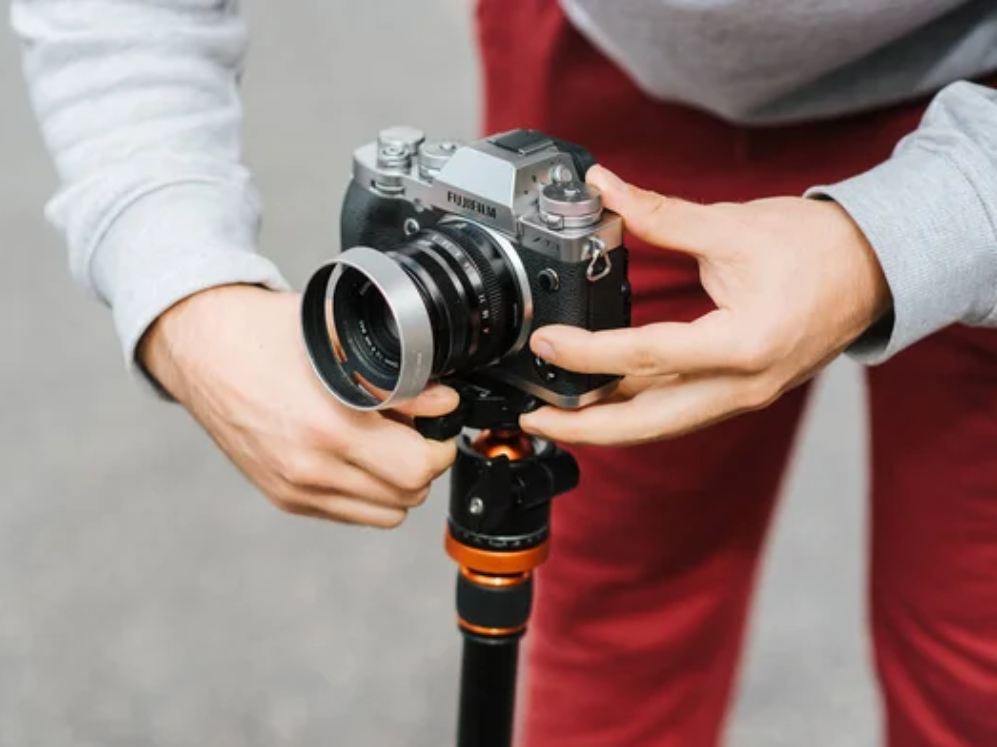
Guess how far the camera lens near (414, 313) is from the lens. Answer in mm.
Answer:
836 mm
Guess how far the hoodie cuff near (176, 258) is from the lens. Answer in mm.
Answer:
919 mm
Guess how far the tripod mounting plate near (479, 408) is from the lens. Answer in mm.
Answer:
908 mm
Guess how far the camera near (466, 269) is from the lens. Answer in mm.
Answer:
862 mm
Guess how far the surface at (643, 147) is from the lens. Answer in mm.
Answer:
1083 mm
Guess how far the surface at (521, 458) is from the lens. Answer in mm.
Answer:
925 mm
